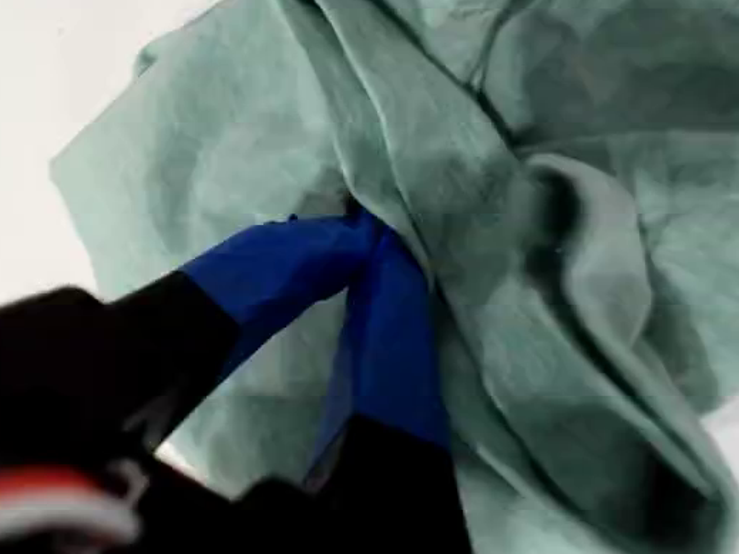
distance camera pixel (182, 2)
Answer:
22.0 centimeters
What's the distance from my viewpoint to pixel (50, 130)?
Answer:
25.1 centimeters
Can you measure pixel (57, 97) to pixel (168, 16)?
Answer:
5.6 centimeters
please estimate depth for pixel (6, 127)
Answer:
26.0 centimeters
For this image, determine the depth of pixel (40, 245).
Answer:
26.1 centimeters
